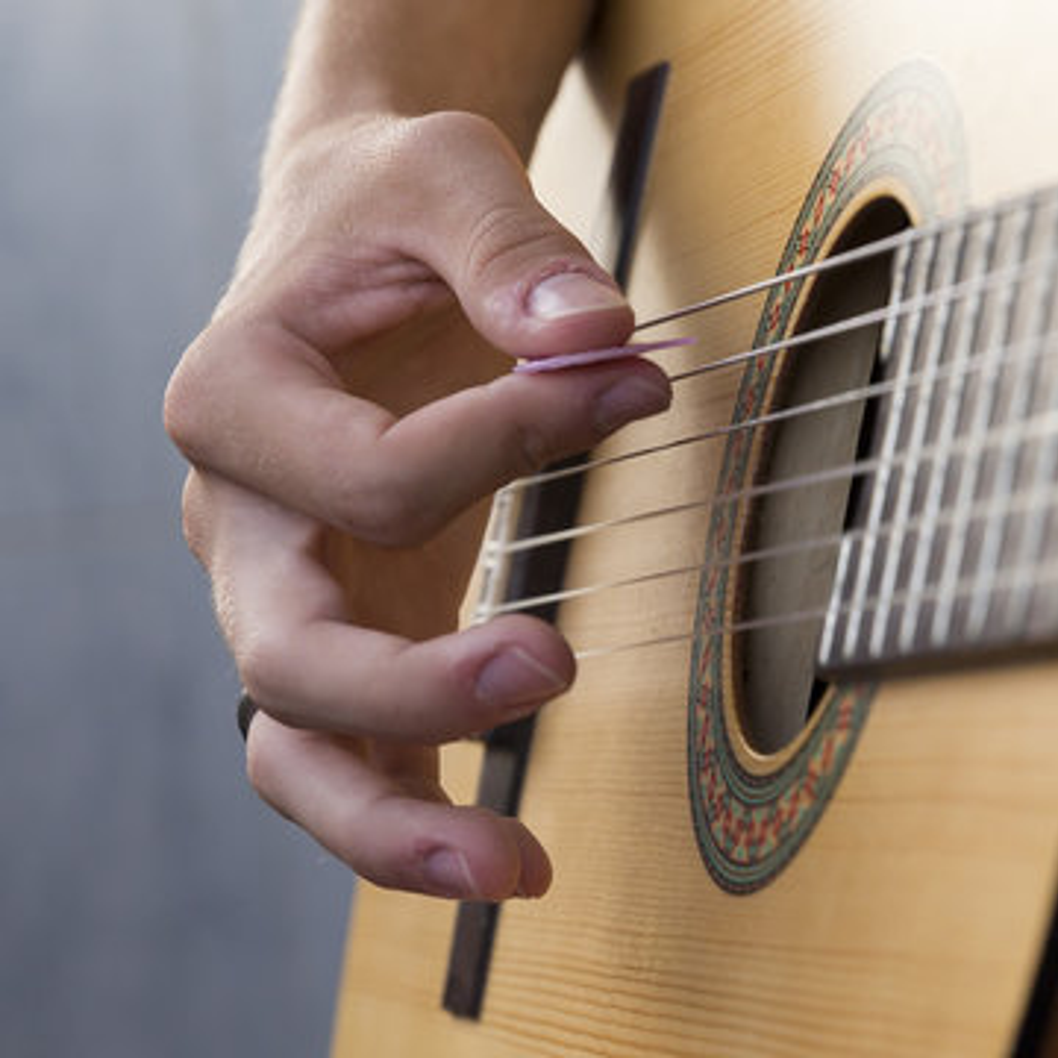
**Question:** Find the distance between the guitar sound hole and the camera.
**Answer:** 43.8 cm.

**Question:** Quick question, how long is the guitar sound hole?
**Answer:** 8.5 cm.

